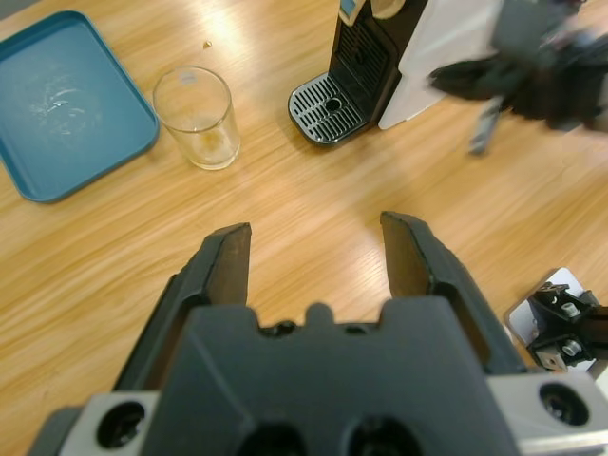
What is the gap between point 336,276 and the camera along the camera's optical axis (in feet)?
1.071

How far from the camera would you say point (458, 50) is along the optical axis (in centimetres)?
27.9

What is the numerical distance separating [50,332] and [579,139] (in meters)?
0.711

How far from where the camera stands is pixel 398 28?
22.9 centimetres

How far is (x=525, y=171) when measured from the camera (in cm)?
37.7

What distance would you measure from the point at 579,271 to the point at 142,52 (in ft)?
2.064

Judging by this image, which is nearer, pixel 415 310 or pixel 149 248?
pixel 415 310

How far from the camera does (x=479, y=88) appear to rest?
0.780 feet

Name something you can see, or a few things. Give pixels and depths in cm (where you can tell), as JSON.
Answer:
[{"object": "empty clear glass", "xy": [194, 118]}, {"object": "white coffee machine", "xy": [417, 48], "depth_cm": 23.6}, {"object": "blue tray", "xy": [56, 104], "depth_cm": 33.3}]

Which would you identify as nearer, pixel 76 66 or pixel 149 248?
pixel 149 248

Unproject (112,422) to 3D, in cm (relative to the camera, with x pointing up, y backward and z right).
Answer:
(-3.1, -4.9, -3.5)

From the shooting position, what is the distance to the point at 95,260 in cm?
30.5

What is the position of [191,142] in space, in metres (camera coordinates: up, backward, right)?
(0.102, -0.277, -0.117)

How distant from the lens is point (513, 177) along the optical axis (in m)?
0.374

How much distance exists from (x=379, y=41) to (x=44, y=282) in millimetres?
414

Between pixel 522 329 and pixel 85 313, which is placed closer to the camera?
pixel 85 313

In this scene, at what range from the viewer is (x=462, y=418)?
1.62 inches

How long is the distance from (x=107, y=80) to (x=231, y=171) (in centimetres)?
19.5
